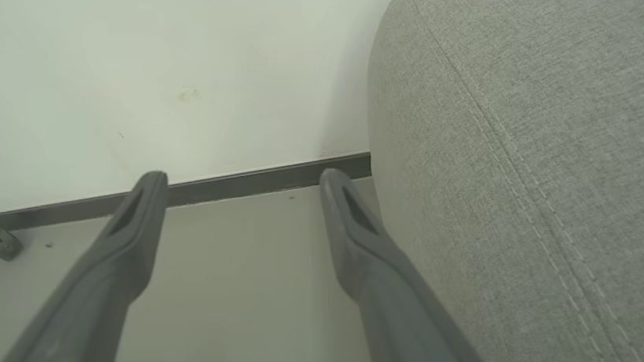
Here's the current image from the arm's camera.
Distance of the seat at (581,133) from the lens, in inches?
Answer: The depth is 6.5 inches.
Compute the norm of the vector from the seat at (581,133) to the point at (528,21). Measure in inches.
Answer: Around 3.4 inches.
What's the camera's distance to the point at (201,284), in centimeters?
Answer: About 53.4 centimeters from the camera.
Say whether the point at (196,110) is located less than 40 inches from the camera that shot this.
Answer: yes
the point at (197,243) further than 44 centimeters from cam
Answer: yes
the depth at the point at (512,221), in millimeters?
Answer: 167 millimeters.
